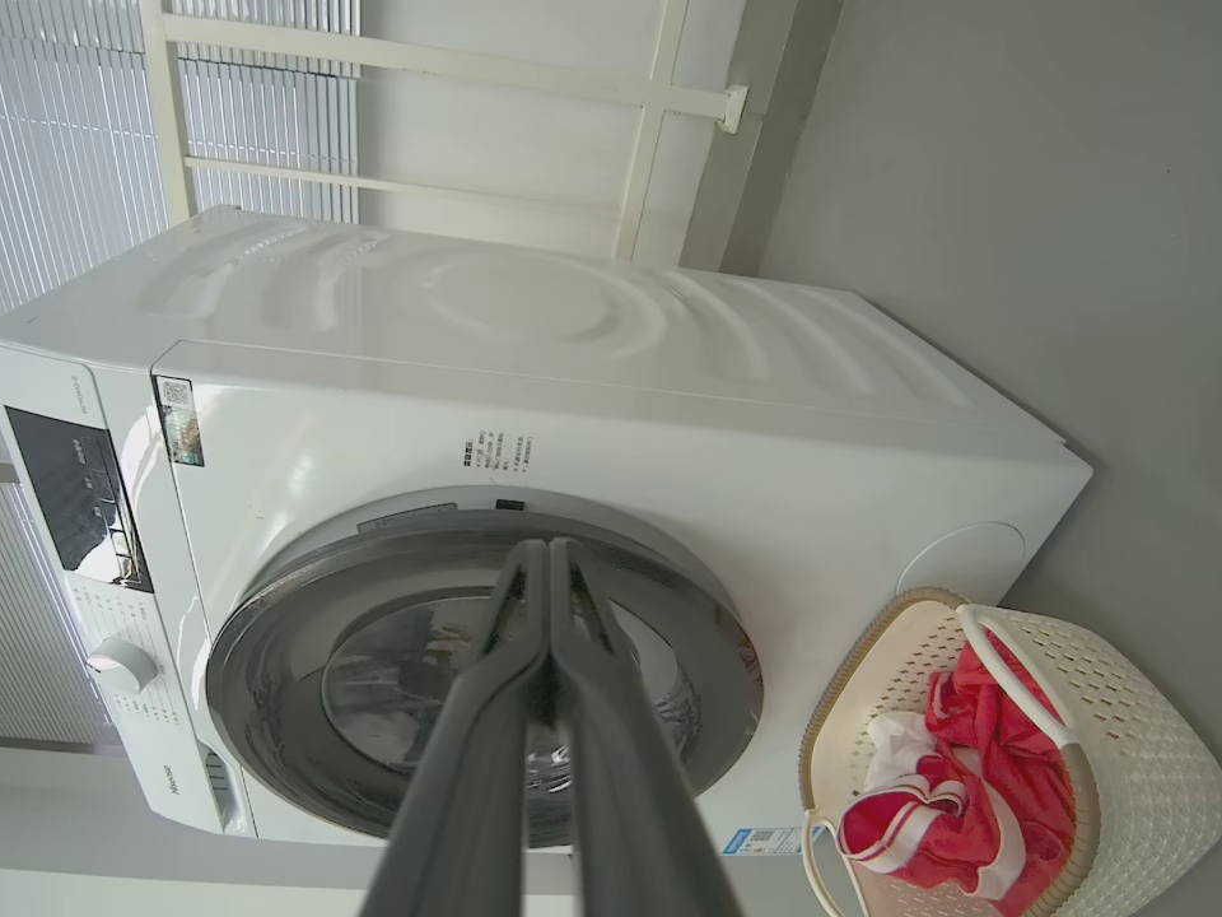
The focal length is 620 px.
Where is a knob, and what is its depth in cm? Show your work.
Location: (119, 664)
Edge pixels: (99, 644), (143, 688)
Apparent size = √((143 - 99)² + (688 - 644)²) = 62 px
Real size ≈ 5.6 cm
Distance from the camera = focal length × real size / apparent size = 620 × 5.6 / 62 = 56.0 cm
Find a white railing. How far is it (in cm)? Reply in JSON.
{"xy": [651, 91], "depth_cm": 105.8}
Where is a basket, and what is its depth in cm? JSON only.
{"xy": [1143, 768], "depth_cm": 33.3}
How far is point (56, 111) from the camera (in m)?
1.12
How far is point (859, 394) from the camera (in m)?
0.51
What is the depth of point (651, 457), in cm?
43.9
